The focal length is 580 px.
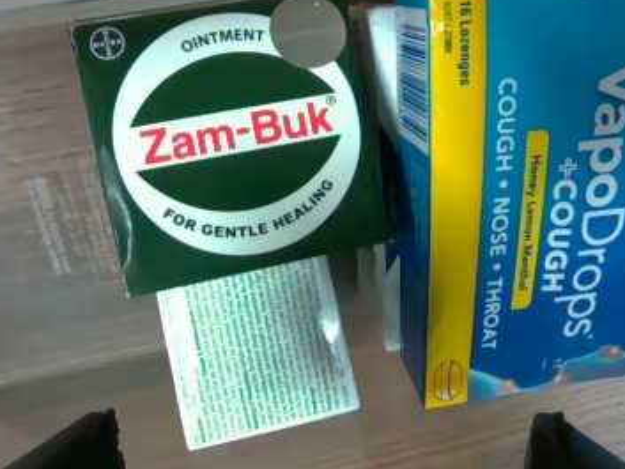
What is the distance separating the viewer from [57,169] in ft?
0.622

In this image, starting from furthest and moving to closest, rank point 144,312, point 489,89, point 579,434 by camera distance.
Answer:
point 144,312 > point 489,89 > point 579,434

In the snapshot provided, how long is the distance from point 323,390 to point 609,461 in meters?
0.097

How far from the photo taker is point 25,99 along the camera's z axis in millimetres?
181

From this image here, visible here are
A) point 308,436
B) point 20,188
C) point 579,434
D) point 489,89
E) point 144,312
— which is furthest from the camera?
point 308,436

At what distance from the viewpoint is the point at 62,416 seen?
0.222 m

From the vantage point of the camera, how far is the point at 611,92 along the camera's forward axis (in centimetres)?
12.7

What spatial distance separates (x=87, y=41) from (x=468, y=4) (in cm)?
8.2

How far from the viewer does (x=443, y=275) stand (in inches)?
5.56

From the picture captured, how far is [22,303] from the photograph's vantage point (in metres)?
0.203

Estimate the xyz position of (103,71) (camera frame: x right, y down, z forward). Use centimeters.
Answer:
(-4.6, -3.6, 12.8)

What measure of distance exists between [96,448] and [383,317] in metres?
0.115

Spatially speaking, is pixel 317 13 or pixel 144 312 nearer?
pixel 317 13

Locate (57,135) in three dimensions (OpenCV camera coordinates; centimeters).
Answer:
(-8.1, -3.2, 18.6)

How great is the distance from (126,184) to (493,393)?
114 millimetres

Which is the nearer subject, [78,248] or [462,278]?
[462,278]

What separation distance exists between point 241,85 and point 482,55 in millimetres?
53

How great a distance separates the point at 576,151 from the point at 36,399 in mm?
203

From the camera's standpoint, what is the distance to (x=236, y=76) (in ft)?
0.428

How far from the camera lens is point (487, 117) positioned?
4.92 inches

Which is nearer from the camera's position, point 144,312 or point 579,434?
point 579,434

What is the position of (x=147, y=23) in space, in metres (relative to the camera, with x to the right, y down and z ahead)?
(-0.036, -0.047, 0.128)

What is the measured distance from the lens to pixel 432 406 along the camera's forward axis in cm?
16.1
